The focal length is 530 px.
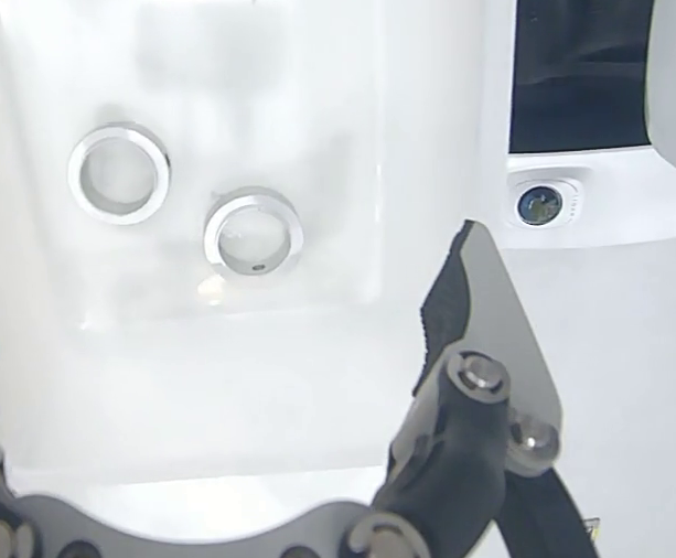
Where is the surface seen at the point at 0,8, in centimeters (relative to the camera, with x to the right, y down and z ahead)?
(-14.7, -12.1, 19.4)

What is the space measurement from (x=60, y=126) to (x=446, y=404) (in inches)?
8.63

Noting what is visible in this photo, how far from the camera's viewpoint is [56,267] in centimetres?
25.7

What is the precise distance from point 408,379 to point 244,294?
110 mm

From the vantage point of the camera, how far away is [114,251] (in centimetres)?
26.0

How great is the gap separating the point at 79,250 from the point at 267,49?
0.14m

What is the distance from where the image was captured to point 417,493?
7.6cm

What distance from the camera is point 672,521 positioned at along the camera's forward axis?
1.59 metres

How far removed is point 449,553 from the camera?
72 millimetres

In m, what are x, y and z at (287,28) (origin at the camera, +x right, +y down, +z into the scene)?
(-0.020, -0.113, 0.230)

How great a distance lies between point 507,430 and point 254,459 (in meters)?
0.28

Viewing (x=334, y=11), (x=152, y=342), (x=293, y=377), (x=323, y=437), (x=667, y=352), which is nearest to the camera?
(x=334, y=11)

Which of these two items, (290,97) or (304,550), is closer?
(304,550)

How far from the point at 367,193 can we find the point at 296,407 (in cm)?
13.5

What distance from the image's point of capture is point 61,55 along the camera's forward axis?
21.0cm

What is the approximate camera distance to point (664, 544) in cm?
164.3

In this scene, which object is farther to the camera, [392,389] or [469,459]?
[392,389]

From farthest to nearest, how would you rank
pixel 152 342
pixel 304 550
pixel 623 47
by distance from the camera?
1. pixel 623 47
2. pixel 152 342
3. pixel 304 550

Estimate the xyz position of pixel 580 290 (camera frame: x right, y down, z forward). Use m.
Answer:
(0.448, 0.016, 1.152)

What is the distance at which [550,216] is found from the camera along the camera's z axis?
2.279ft

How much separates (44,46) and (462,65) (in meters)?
0.20

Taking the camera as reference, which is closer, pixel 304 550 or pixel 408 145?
pixel 304 550

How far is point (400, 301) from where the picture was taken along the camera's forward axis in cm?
30.8
